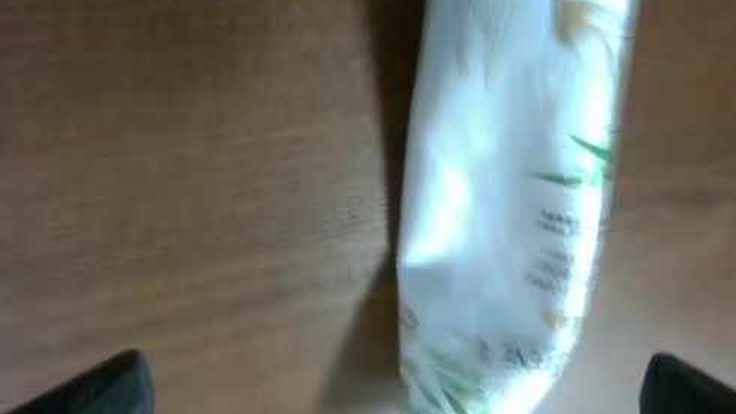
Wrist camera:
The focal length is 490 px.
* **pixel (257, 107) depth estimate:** 137 mm
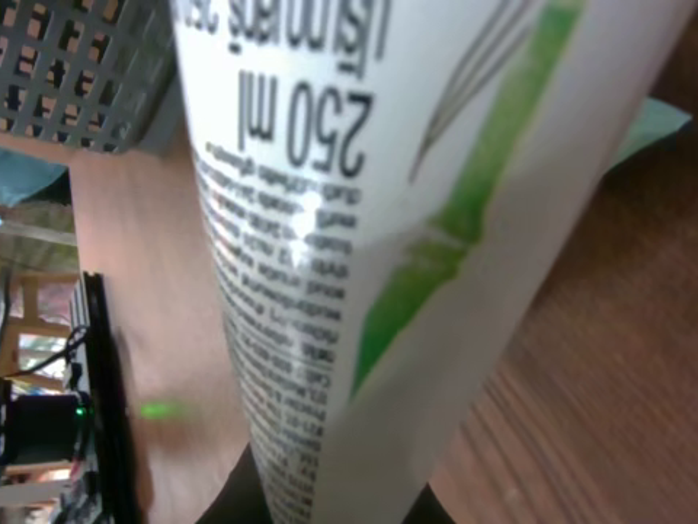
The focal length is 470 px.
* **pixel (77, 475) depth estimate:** 431 mm
